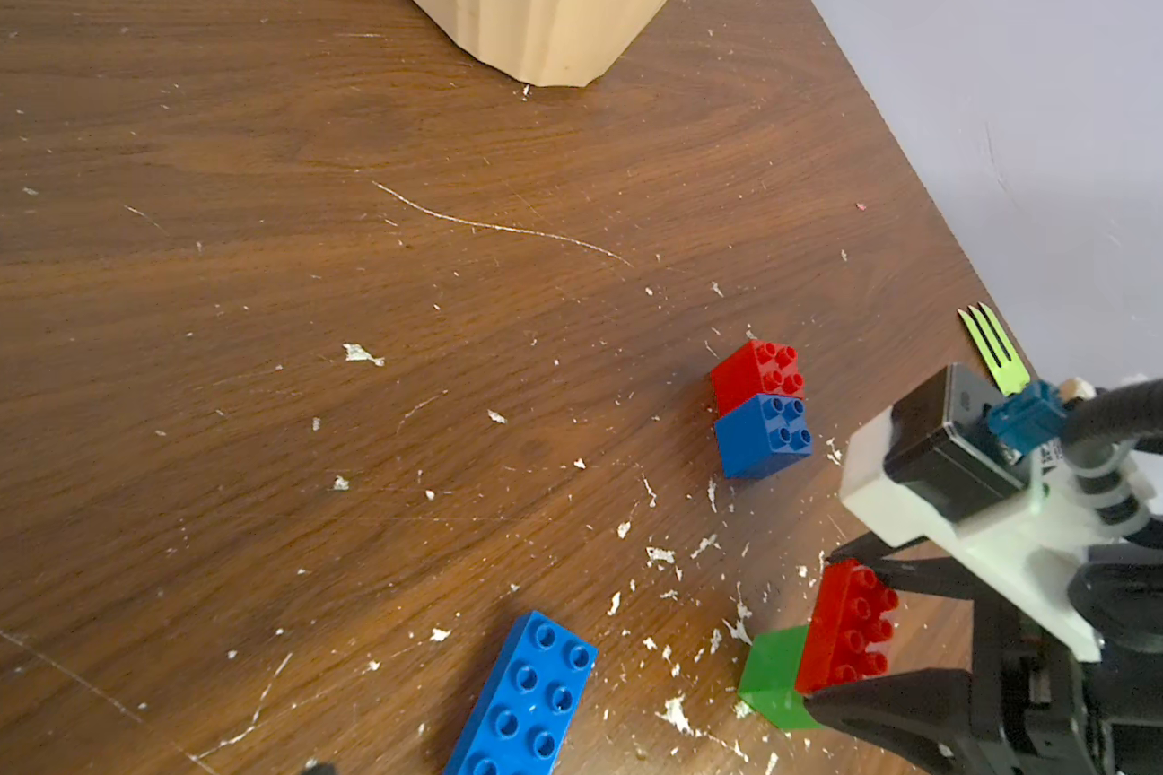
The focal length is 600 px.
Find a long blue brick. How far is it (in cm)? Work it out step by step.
Position in the image: (529, 699)
Endpoints: (481, 695), (565, 735)
Size in the image = sqrt((565 - 481)^2 + (735 - 695)^2) = 93 px
Real size ≈ 3.4 cm
Distance = focal length * real size / size in the image = 600 * 3.4 / 93 = 21.9 cm
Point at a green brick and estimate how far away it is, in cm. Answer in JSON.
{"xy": [774, 657], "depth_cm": 28.9}
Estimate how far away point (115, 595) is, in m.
0.18
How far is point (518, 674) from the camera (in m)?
0.22
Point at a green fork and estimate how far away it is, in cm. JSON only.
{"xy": [984, 326], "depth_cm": 59.3}
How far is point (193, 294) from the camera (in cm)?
22.6
